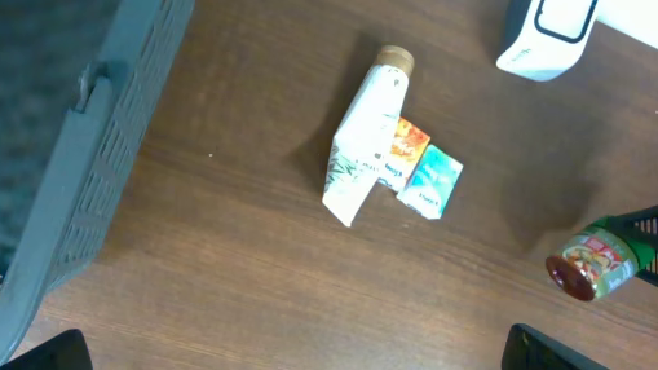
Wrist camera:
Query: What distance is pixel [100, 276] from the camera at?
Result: 411 millimetres.
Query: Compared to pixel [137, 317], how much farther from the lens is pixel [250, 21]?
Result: 92 millimetres.
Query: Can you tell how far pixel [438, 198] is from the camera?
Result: 501 millimetres.
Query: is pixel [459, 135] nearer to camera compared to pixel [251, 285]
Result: No.
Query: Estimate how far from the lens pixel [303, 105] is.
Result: 506 millimetres.
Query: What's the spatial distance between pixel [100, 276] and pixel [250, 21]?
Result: 335 millimetres.
